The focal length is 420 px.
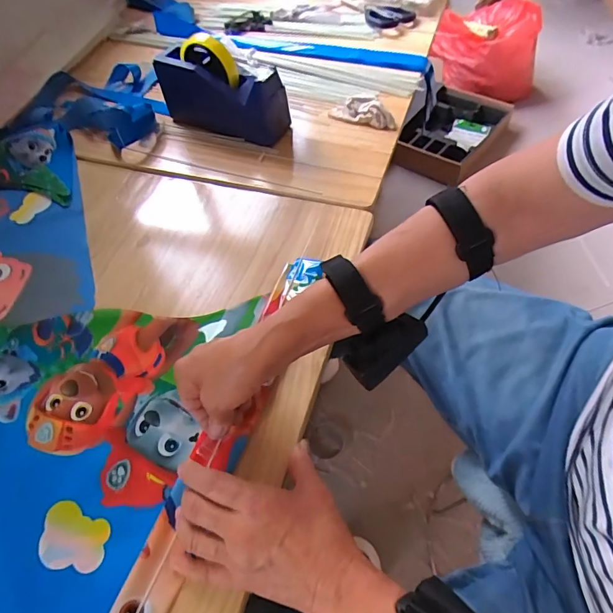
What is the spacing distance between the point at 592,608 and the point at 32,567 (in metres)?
0.441

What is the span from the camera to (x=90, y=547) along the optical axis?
0.366 meters

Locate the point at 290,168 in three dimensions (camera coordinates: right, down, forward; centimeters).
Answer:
(-2.3, -20.1, 60.6)

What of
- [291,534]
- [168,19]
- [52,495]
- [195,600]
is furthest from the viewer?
[168,19]

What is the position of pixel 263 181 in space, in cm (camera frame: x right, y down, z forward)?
(-6.3, -18.0, 60.1)

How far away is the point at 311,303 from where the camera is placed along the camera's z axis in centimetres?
31.8

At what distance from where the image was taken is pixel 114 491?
0.388 m

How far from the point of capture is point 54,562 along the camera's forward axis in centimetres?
36.1

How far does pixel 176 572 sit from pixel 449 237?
34.9 cm

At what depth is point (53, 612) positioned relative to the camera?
341 mm

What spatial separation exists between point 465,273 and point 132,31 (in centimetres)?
89.8

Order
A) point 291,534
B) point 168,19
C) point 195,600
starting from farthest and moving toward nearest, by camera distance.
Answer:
1. point 168,19
2. point 195,600
3. point 291,534

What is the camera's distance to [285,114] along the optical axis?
642 mm

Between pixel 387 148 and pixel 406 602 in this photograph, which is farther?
pixel 387 148

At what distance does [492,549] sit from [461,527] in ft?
1.170

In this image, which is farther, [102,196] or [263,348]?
[102,196]

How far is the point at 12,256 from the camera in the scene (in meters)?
0.560

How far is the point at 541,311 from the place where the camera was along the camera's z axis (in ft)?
1.400

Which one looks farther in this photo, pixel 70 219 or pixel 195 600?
pixel 70 219

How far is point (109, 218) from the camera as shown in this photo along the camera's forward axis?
59.0 centimetres

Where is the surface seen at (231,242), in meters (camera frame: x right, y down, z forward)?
(-0.100, -0.086, 0.553)

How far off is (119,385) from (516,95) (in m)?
1.564

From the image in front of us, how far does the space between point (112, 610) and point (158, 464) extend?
115 millimetres
